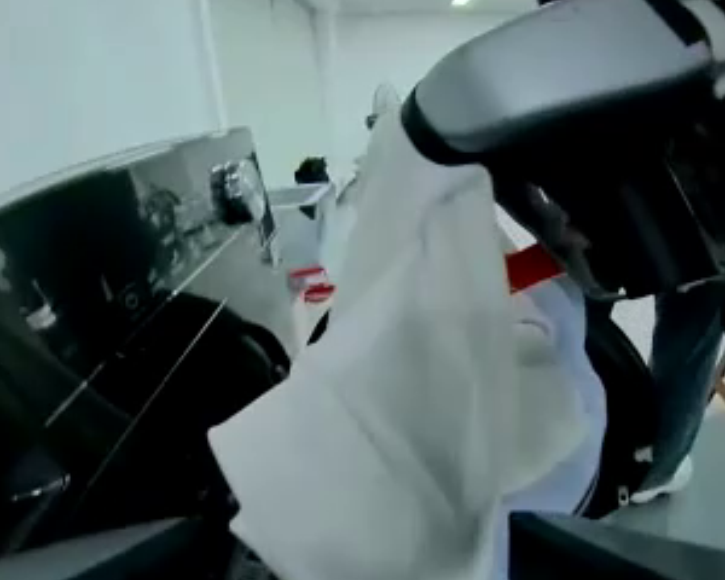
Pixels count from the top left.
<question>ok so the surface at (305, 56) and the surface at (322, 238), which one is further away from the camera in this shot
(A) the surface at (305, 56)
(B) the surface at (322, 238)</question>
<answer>A</answer>
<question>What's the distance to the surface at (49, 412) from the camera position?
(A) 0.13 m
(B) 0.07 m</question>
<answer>A</answer>
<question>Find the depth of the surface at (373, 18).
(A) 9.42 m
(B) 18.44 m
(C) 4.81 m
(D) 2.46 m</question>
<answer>C</answer>
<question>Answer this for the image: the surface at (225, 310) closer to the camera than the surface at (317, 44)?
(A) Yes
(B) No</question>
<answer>A</answer>
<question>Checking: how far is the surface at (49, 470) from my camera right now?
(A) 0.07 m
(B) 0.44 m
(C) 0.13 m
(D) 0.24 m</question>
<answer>C</answer>
